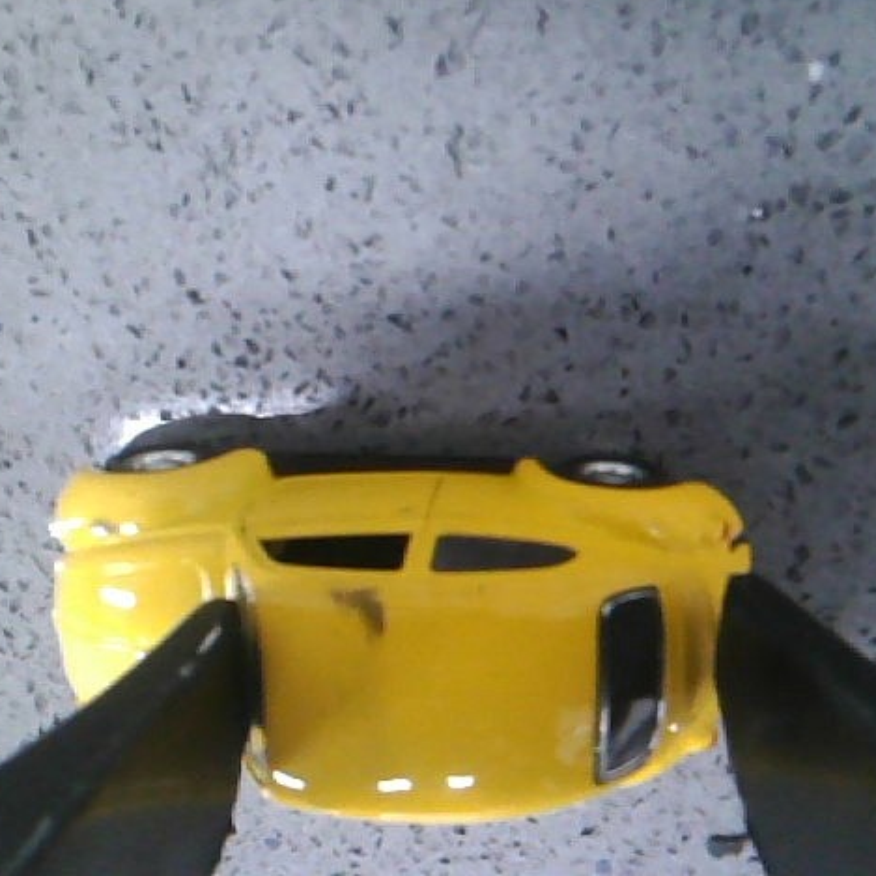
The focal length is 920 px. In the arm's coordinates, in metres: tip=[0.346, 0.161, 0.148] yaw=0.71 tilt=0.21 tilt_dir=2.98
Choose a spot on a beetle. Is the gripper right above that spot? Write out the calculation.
Beetle: at (445, 680)
Where the gripper would land: (497, 658)
Error right in the picture ≈ -0.005 m
Error up in the picture ≈ 0.002 m
Picture right, in the arm's axes = (cos(yaw), sin(yaw)) = (cos(0.71), sin(0.71)) = (0.758, 0.652)
Picture up, in the arm's axes = (-sin(yaw), cos(yaw)) = (-0.652, 0.758)
Move = error right × picture right + error up × picture up = -0.005 × (0.758, 0.652) + 0.002 × (-0.652, 0.758) = (-0.005, -0.002) m
Target = tip + move = (0.346, 0.161) + (-0.005, -0.002) = (0.341, 0.159) m
Length of the move = √((-0.005)² + (-0.002)²) = 0.005 m
Lined up (within 0.02 m)? 0.005 < 0.02, so yes
